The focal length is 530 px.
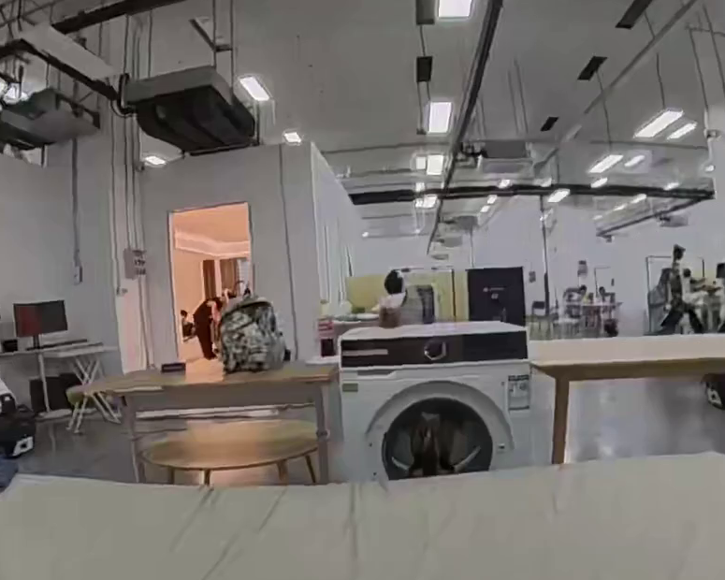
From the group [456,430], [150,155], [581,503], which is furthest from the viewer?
[150,155]

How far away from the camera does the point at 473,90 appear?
656.8 cm

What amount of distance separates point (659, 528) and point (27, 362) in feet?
20.006

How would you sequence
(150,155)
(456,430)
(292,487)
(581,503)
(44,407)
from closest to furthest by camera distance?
1. (581,503)
2. (292,487)
3. (456,430)
4. (44,407)
5. (150,155)

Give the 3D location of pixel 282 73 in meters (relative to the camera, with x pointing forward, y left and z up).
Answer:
(8.894, 1.351, 3.838)

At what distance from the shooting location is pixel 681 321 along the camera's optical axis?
619.7 cm

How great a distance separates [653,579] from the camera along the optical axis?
0.561 meters

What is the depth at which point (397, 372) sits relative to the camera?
1591 millimetres

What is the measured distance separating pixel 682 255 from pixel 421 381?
6.021 meters

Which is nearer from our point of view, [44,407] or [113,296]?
[44,407]

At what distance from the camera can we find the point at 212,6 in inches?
262.95

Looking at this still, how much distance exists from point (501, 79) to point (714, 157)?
4.258m

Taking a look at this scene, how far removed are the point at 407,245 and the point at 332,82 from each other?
3.209 m

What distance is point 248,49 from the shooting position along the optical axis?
26.370 feet

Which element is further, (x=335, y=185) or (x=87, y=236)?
(x=335, y=185)

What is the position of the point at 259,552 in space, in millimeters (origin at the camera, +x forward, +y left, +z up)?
(747, 160, -405)

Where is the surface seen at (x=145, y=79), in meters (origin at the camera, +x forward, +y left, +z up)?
(5.360, 2.335, 2.404)

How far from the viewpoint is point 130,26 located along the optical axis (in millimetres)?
6112

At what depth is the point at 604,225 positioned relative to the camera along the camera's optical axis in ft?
26.278

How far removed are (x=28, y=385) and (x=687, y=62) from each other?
9.621 meters

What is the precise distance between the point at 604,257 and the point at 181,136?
21.201 feet

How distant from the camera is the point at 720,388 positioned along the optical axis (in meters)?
3.614

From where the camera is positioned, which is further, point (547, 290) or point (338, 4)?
point (547, 290)
